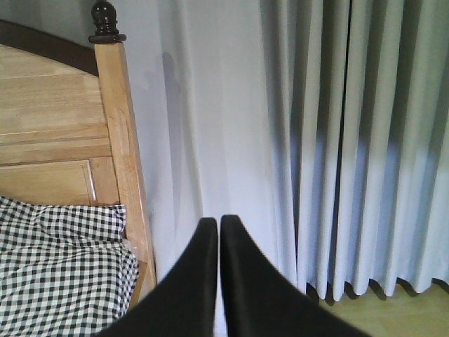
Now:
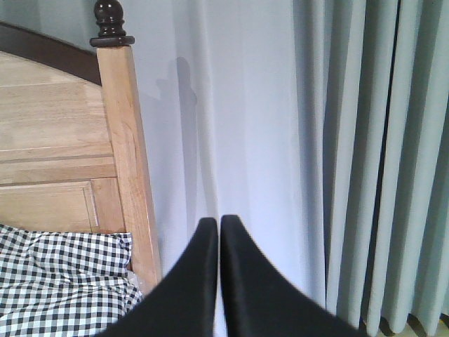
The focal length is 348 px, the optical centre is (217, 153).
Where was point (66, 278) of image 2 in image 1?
[70, 242]
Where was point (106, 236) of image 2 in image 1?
[103, 208]
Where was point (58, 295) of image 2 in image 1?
[64, 254]
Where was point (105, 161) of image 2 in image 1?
[102, 141]
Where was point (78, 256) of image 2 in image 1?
[79, 224]
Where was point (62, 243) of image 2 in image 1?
[65, 213]
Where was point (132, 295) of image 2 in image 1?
[127, 256]
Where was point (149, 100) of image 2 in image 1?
[139, 89]
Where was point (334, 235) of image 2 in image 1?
[302, 208]
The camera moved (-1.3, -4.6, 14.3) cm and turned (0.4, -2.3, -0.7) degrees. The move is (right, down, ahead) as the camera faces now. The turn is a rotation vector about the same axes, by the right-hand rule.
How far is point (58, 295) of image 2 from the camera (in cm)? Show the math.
Match in image 1: (64, 254)
Lens distortion: small
Without the rotation = (64, 254) rotated by (-0.4, 2.3, 0.7) degrees = (79, 253)
Parallax in y = 253 - 295 = -42 px
Pixels from centre = 253 - 153 = 100 px
Depth = (focal length × move down - pixels from centre × move ahead) / parallax = (348 × (-4.6) - 100 × 14.3) / (-42) = (-1600.8 - 1430) / (-42) = -3030.8 / (-42) = 72.2 cm
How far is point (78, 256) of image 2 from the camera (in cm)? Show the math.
Match in image 1: (79, 224)
Lens distortion: small
Without the rotation = (79, 224) rotated by (-0.4, 2.3, 0.7) degrees = (94, 224)
Parallax in y = 224 - 256 = -32 px
Pixels from centre = 224 - 153 = 71 px
Depth = (focal length × move down - pixels from centre × move ahead) / parallax = (348 × (-4.6) - 71 × 14.3) / (-32) = (-1600.8 - 1015.3) / (-32) = -2616.1 / (-32) = 81.8 cm
